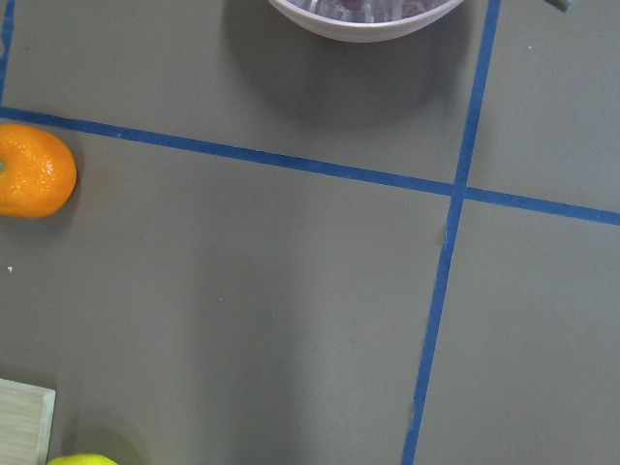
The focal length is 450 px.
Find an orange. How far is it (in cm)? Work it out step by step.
Location: (37, 164)
Opposite edges: (38, 129), (38, 216)
Size in pixels = 216 - 129 = 87 px
True size: about 6.8 cm
Depth = focal length * true size / size in pixels = 450 * 6.8 / 87 = 35.2 cm
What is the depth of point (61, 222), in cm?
38.3
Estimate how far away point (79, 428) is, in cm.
38.6
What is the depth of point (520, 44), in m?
0.364
